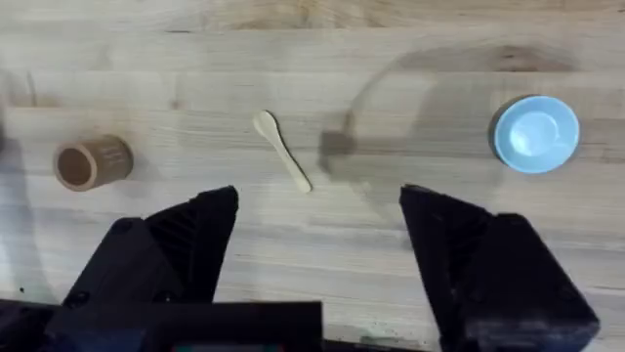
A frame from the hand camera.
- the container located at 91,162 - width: 5.8 centimetres
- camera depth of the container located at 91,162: 40.4 centimetres
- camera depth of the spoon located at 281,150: 41.9 centimetres
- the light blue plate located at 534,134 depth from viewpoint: 37.1 centimetres
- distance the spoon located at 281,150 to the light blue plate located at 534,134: 27.3 centimetres
